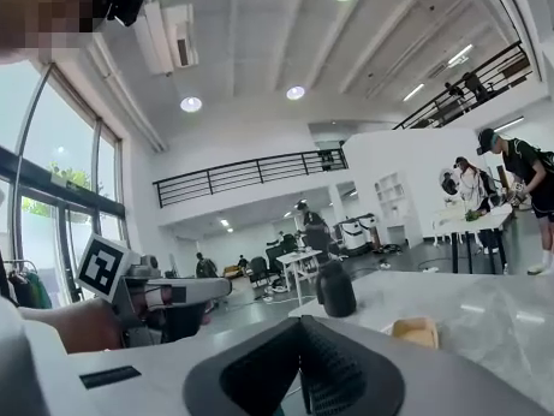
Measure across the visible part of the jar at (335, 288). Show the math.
Actual size ≈ 13.7 cm
Edges: (316, 293), (351, 285)
Size in the image = √((351 - 316)² + (293 - 285)²) = 36 px
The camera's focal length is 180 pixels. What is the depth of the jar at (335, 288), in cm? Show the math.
Depth = focal length × actual size / size in the image = 180 × 13.7 / 36 = 68.5 cm
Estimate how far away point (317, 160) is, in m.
5.815
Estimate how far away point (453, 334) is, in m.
0.345
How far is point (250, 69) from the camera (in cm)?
413.0
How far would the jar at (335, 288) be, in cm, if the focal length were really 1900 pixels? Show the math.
Depth = focal length × actual size / size in the image = 1900 × 13.7 / 36 = 723.1 cm
